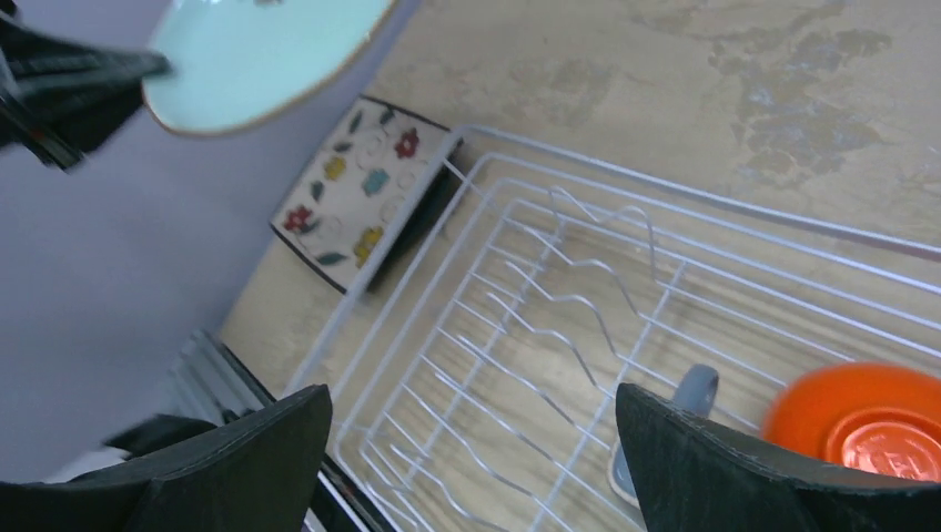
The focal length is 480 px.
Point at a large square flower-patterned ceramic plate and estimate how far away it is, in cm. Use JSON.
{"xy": [361, 174], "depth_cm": 58.7}
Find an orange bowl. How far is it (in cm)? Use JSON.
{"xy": [853, 416], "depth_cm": 21.9}
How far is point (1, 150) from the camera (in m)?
0.309
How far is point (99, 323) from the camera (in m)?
0.601
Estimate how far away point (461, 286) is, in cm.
47.6
